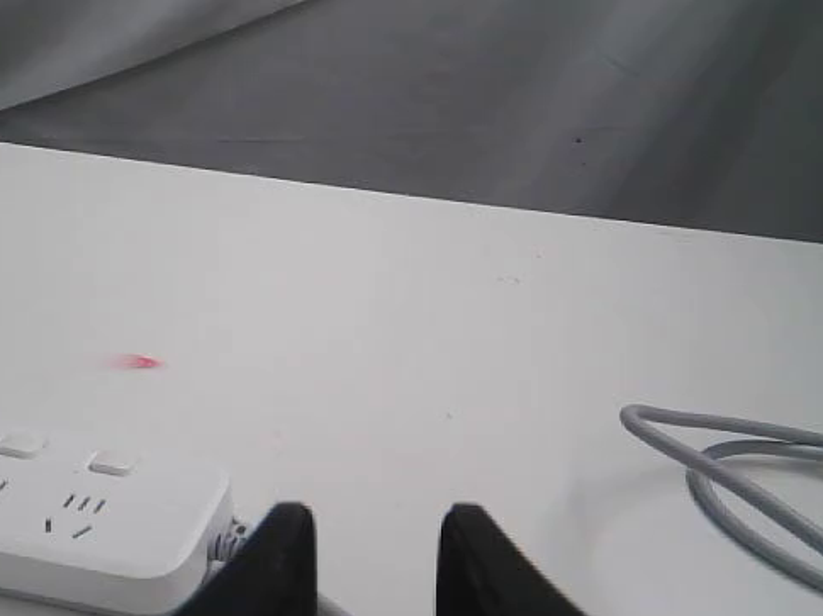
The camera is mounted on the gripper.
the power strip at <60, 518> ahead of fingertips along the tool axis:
17.7cm
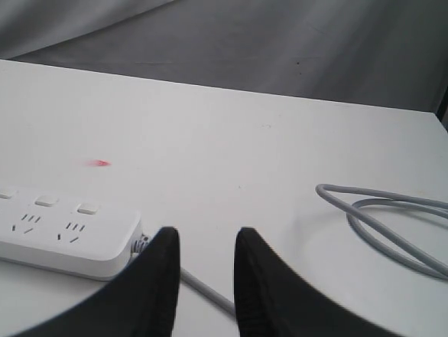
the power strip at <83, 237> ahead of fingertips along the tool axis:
17.3cm
